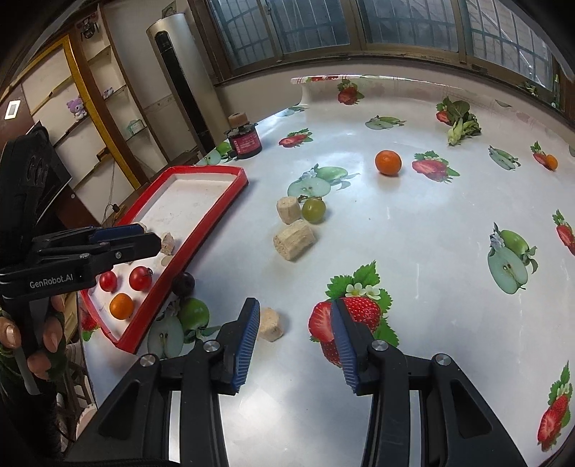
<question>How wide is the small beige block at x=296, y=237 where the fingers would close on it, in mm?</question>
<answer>Approximately 40 mm.</answer>
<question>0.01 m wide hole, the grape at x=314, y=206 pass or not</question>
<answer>No.</answer>
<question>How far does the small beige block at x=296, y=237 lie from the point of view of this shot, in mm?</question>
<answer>Approximately 212 mm.</answer>
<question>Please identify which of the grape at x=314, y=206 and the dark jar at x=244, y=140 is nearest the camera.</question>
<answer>The grape.</answer>
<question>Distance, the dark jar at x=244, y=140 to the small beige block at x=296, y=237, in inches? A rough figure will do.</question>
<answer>Approximately 11 in.</answer>
